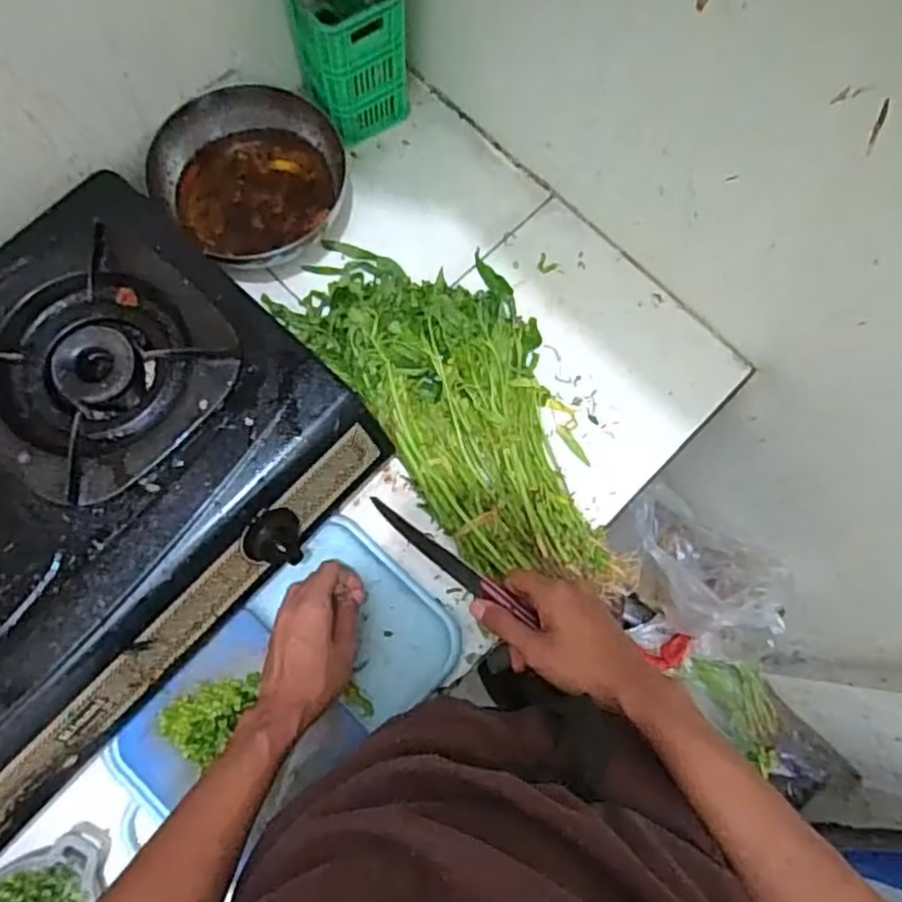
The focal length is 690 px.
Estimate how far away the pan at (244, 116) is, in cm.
73.8
